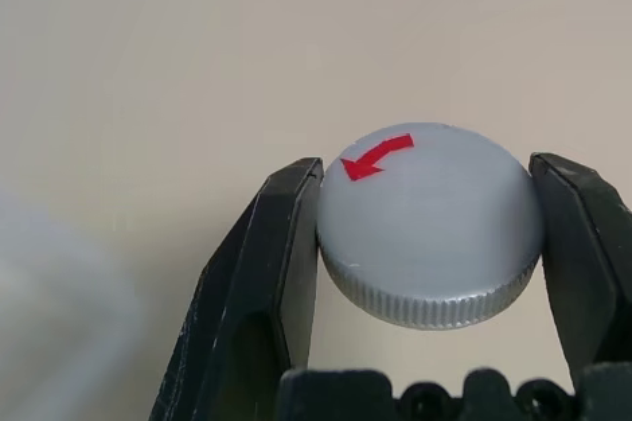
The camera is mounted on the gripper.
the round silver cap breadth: 47 millimeters
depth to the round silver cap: 109 millimeters
